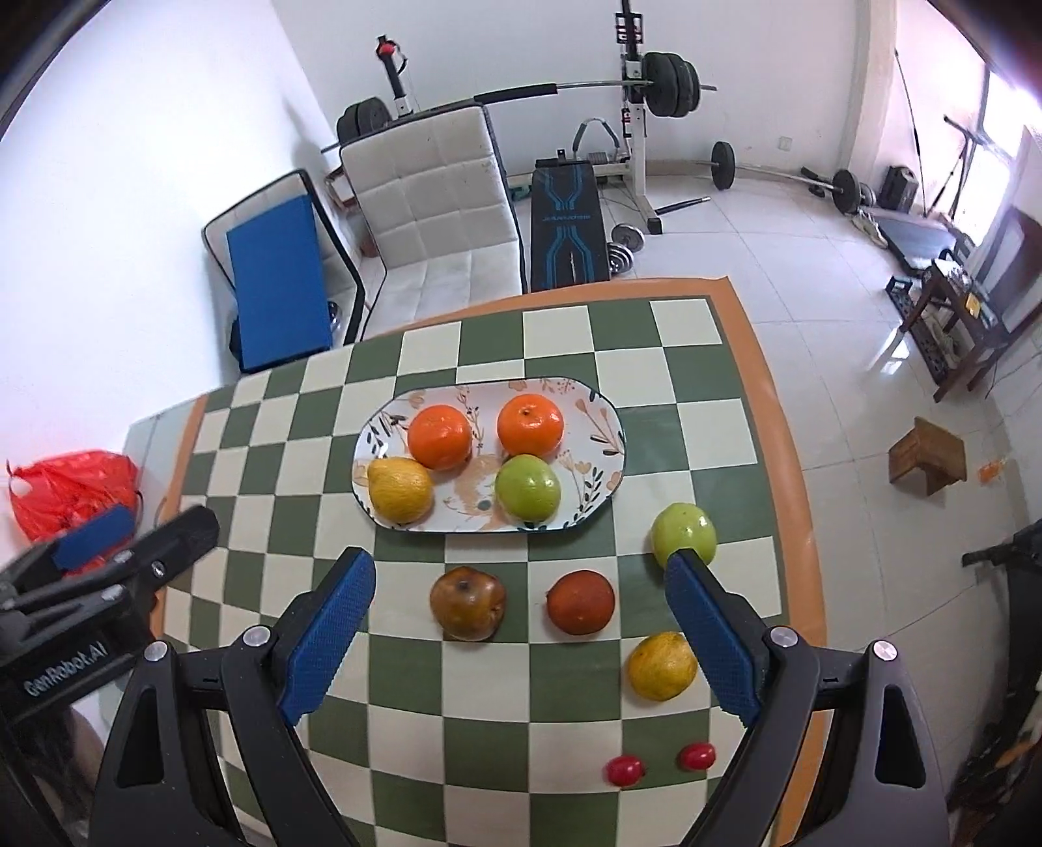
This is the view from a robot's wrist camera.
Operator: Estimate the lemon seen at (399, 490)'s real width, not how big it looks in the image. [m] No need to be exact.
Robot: 0.06 m
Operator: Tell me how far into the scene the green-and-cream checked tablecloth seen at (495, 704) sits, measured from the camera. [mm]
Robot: 302 mm
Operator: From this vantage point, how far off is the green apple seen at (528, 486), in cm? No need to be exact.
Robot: 33 cm
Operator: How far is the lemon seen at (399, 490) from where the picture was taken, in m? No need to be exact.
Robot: 0.34 m
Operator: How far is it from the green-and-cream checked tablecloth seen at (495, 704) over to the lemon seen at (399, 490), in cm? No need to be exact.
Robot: 21 cm
